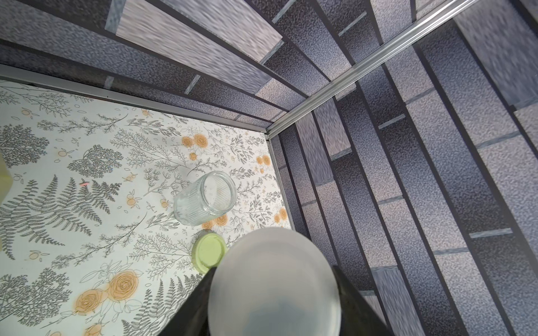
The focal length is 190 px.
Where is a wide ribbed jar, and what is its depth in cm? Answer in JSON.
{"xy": [205, 198], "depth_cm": 32.2}
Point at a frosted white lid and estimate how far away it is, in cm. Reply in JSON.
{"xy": [273, 262], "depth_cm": 8.3}
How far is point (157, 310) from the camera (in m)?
0.327
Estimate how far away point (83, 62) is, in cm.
34.8
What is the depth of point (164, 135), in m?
0.448
